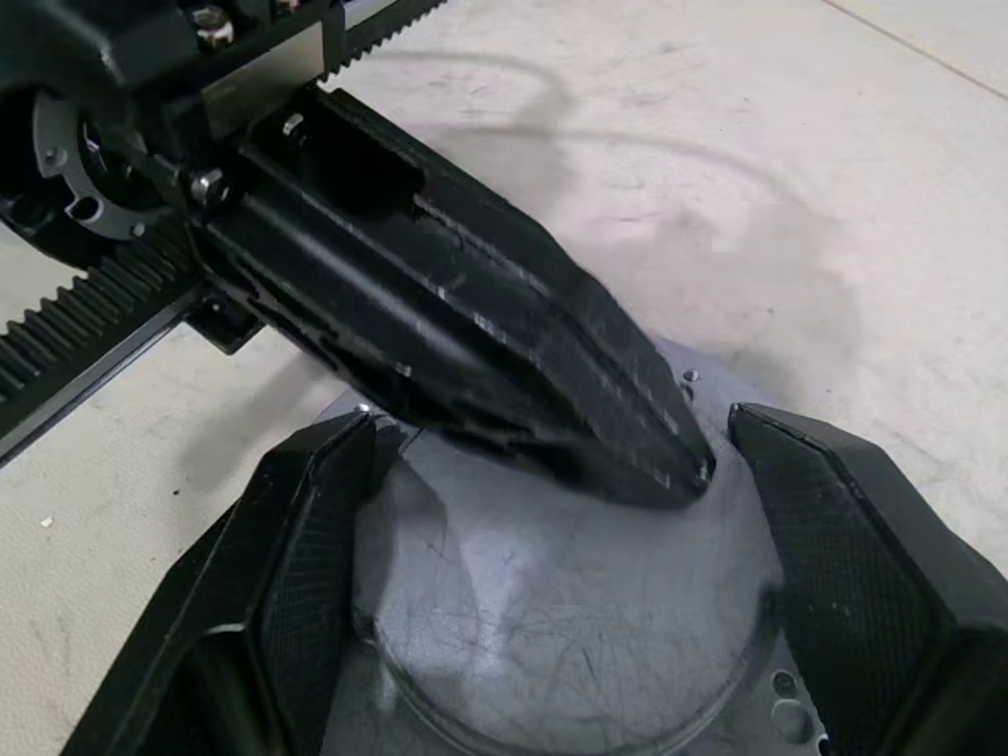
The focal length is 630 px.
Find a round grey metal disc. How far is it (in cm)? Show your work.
Pixel: (544, 618)
Edge pixels: (356, 572), (770, 538)
Size in pixels = √((770 − 356)² + (572 − 538)²) = 415 px
True size ≈ 5.8 cm
Depth = focal length × true size ÷ size in pixels = 630 × 5.8 ÷ 415 = 8.8 cm
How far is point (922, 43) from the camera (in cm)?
23.5
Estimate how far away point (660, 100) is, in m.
0.220
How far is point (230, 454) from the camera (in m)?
0.150
